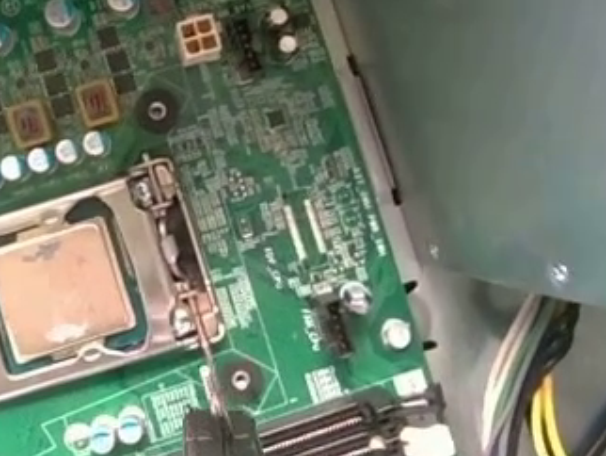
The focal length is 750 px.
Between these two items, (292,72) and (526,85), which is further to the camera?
(292,72)

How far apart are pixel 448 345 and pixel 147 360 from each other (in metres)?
0.09

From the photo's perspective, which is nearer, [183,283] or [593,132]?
[593,132]

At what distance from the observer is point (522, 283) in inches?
6.39

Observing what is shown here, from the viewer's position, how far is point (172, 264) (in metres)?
0.19

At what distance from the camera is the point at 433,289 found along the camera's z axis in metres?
0.22

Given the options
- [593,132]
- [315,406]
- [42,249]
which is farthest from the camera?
[315,406]

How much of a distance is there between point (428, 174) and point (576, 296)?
6.0cm

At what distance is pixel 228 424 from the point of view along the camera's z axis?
161 mm

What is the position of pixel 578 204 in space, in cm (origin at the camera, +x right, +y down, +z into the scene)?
(4.5, -0.4, 13.1)

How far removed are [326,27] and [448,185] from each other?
61mm

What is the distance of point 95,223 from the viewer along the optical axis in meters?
0.18

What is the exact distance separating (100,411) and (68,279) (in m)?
0.04

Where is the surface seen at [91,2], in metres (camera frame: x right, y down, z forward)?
(-0.056, -0.060, 0.189)

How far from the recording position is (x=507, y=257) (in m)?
0.17

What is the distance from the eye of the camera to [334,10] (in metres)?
0.21

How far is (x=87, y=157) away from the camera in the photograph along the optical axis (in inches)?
7.46

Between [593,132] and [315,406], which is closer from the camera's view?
[593,132]

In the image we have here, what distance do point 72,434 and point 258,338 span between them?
0.06m

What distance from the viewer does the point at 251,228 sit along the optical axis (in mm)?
200

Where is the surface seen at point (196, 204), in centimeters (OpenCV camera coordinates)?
(-2.8, -0.6, 19.7)

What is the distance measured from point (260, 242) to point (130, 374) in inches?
1.92

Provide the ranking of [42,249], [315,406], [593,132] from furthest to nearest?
[315,406], [42,249], [593,132]
